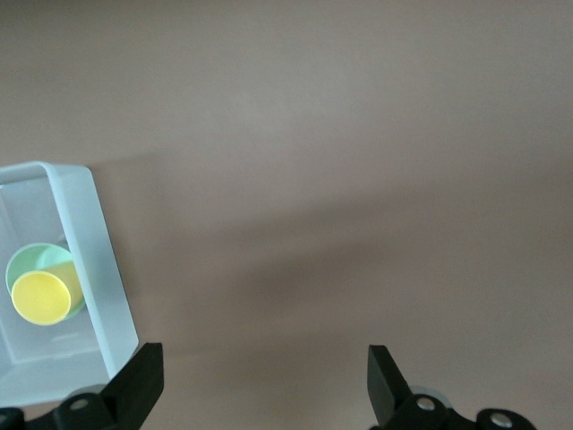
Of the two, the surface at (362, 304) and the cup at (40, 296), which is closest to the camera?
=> The cup at (40, 296).
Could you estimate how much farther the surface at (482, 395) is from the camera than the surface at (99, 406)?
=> About 49 cm.
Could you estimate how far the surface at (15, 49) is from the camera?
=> About 48 cm.
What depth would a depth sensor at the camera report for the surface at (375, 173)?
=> About 52 cm.
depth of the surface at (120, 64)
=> About 49 cm.
